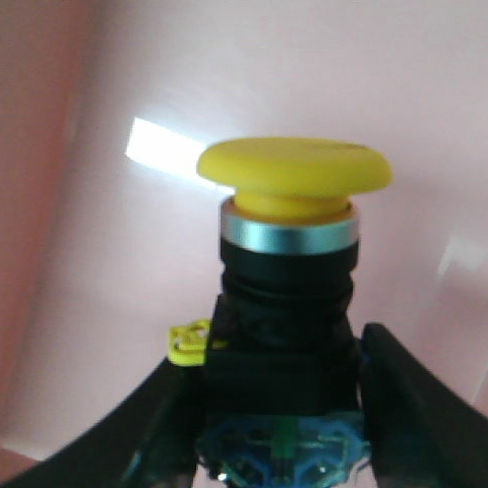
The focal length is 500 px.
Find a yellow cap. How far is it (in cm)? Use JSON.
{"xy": [287, 178], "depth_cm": 8.8}
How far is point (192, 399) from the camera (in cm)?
9.6
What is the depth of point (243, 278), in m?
0.097
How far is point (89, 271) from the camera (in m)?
0.197
